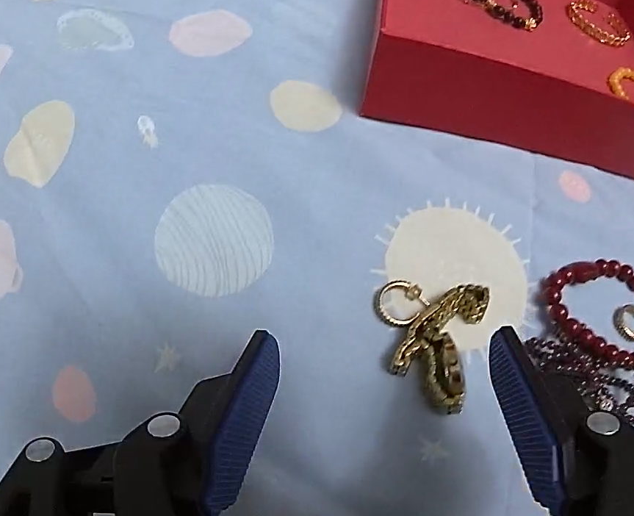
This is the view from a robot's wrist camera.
distance from camera to point (250, 372) (centimetres): 10
greater camera distance (point (340, 383), point (48, 43)): point (48, 43)
point (267, 244) distance from lens (centimetres): 17
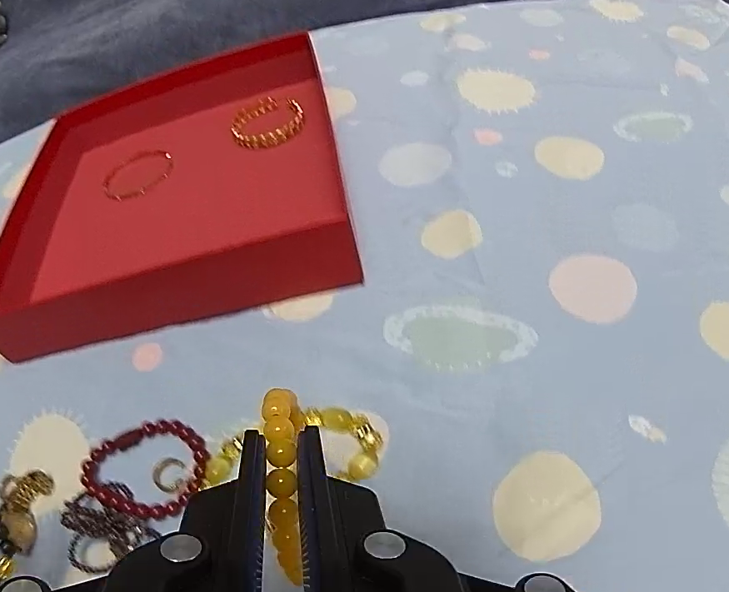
distance from camera to point (296, 372) (centimetres): 25
greater camera distance (point (44, 533), point (418, 232)): point (418, 232)
point (496, 48) distance from lens (centimetres): 41
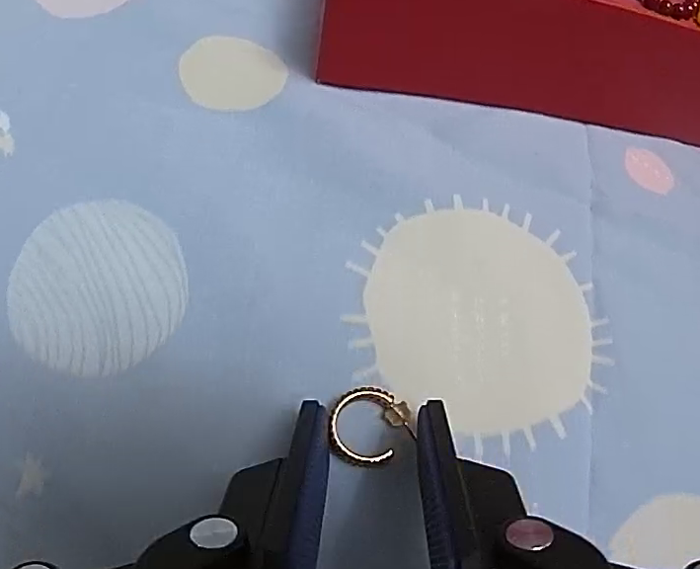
distance from camera to point (66, 89) (centimetres): 17
greater camera distance (point (166, 388), point (258, 3)): point (258, 3)
point (292, 457) distance from lens (centimetres): 10
